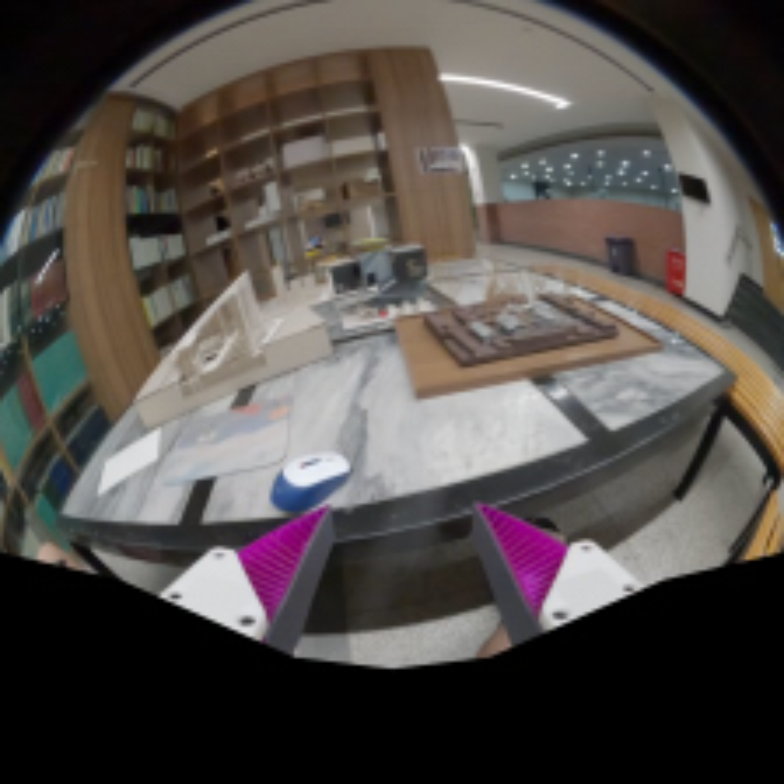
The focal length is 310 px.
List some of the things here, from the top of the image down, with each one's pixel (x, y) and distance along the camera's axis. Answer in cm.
- black trash bin: [621, 250], 306.2 cm
- book: [162, 302], 193.6 cm
- brown architectural model: [505, 327], 60.4 cm
- white architectural model: [243, 341], 64.2 cm
- brown wooden board: [432, 369], 57.8 cm
- mouse pad: [253, 435], 49.9 cm
- blue and white computer mouse: [306, 481], 34.4 cm

